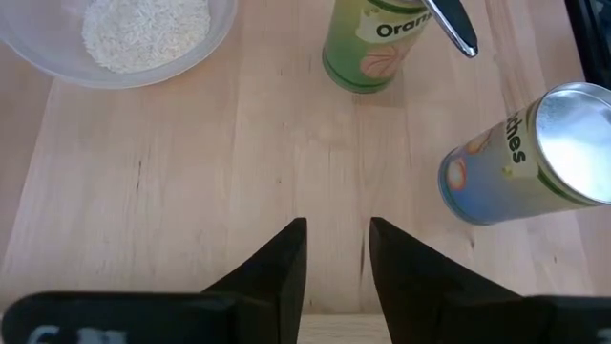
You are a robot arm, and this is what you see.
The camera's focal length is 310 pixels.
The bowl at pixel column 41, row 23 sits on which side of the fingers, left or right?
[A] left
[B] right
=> [A]
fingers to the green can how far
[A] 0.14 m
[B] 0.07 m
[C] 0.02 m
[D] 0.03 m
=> [A]
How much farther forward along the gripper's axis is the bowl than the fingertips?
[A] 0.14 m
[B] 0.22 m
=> [A]
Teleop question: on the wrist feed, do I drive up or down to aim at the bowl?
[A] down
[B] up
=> [B]
